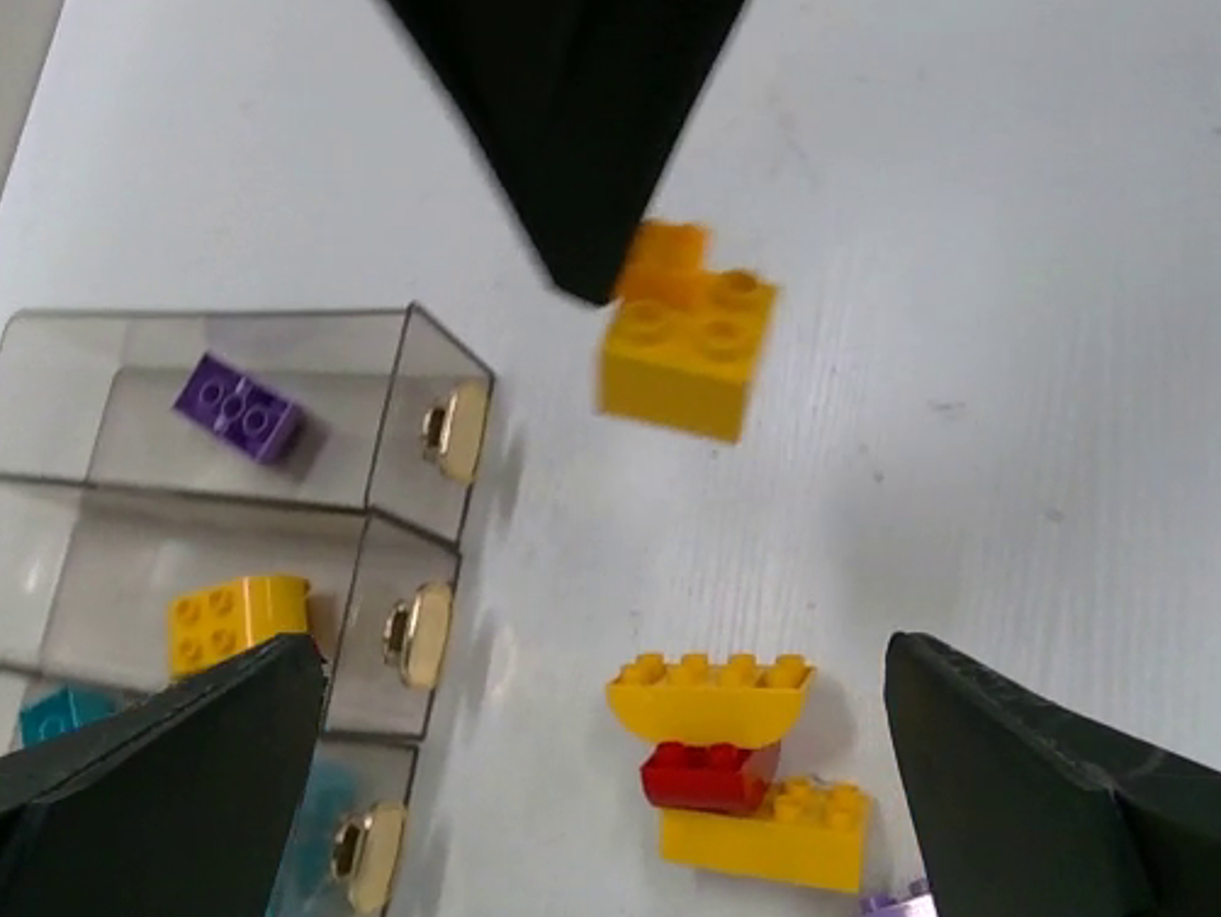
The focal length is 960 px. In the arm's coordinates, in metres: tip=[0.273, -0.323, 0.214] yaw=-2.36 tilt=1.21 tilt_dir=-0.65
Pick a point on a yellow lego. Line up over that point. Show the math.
Yellow lego: pixel (806, 835)
Going straight down, the gripper lands at: (821, 754)
Offset right in the image ≈ 0.001 m
Offset up in the image ≈ -0.028 m
Image right, in the arm's axes = (cos(yaw), sin(yaw)) = (cos(-2.36), sin(-2.36)) = (-0.710, -0.704)
Image up, in the arm's axes = (-sin(yaw), cos(yaw)) = (0.704, -0.710)
Move = offset right × image right + offset up × image up = 0.001 × (-0.710, -0.704) + (-0.028) × (0.704, -0.710) = (-0.020, 0.019) m
New position = tip + move = (0.273, -0.323) + (-0.020, 0.019) = (0.253, -0.304) m
Length of the move = √((-0.020)² + 0.019²) = 0.028 m
Lined up to begin with (within 0.02 m)? 0.028 ≥ 0.02, so no
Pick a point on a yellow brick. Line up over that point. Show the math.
Yellow brick: pixel (677, 368)
Going straight down, the gripper lands at: (821, 754)
Offset right in the image ≈ 0.005 m (as if seen from straight overhead; perspective puts the point's pixel left of the landing spot)
Offset up in the image ≈ 0.064 m
Image right, in the arm's axes = (cos(yaw), sin(yaw)) = (cos(-2.36), sin(-2.36)) = (-0.710, -0.704)
Image up, in the arm's axes = (-sin(yaw), cos(yaw)) = (0.704, -0.710)
Move = offset right × image right + offset up × image up = 0.005 × (-0.710, -0.704) + 0.064 × (0.704, -0.710) = (0.042, -0.049) m
New position = tip + move = (0.273, -0.323) + (0.042, -0.049) = (0.315, -0.372) m
Length of the move = √(0.042² + (-0.049)²) = 0.065 m
Lined up to begin with (within 0.02 m)? 0.065 ≥ 0.02, so no
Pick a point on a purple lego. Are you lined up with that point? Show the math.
Purple lego: pixel (222, 397)
Going straight down, the gripper lands at: (821, 754)
Offset right in the image ≈ -0.252 m
Offset up in the image ≈ 0.163 m
Image right, in the arm's axes = (cos(yaw), sin(yaw)) = (cos(-2.36), sin(-2.36)) = (-0.710, -0.704)
Image up, in the arm's axes = (-sin(yaw), cos(yaw)) = (0.704, -0.710)
Move = offset right × image right + offset up × image up = -0.252 × (-0.710, -0.704) + 0.163 × (0.704, -0.710) = (0.294, 0.062) m
New position = tip + move = (0.273, -0.323) + (0.294, 0.062) = (0.567, -0.261) m
Length of the move = √(0.294² + 0.062²) = 0.300 m
Lined up (within 0.02 m)? 0.300 ≥ 0.02, so no
